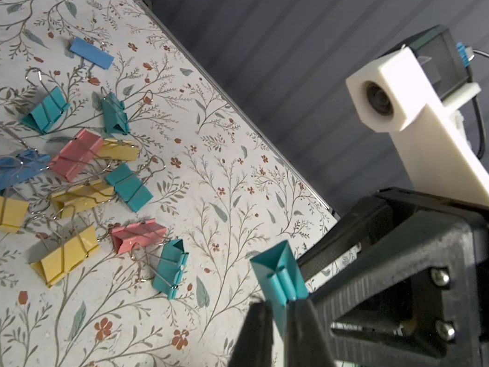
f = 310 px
You're trying to reach the pink clip at pixel 141,234. Move left or right?
left
How far sideways must you move the gripper to be aligned with the teal clip at pixel 129,186 in cm?
16.7 left
In gripper-forward terms, how far away is the blue clip at pixel 274,265 from the tips in cm? Digits only.
3.3
How far ahead of the fingertips is the pink clip at pixel 141,234, measured along the gripper's pointing direction in cm? Digits only.
19.4
Suppose you drive the end effector forward by 10 centimeters. Would you still come up short of the teal clip at pixel 129,186? Reply YES or NO.
YES
